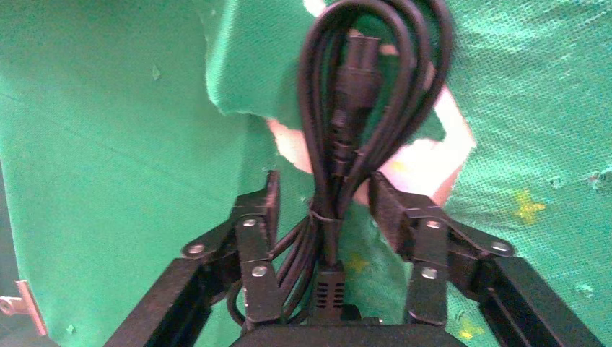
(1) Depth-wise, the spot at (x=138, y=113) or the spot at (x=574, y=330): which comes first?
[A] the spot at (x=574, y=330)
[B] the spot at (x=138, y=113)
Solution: [A]
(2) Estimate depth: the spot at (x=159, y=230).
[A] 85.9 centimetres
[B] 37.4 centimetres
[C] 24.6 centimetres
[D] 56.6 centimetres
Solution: [C]
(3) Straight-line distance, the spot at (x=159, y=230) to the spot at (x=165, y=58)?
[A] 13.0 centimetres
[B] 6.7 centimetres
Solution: [A]
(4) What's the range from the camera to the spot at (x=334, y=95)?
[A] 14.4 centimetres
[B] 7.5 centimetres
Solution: [A]
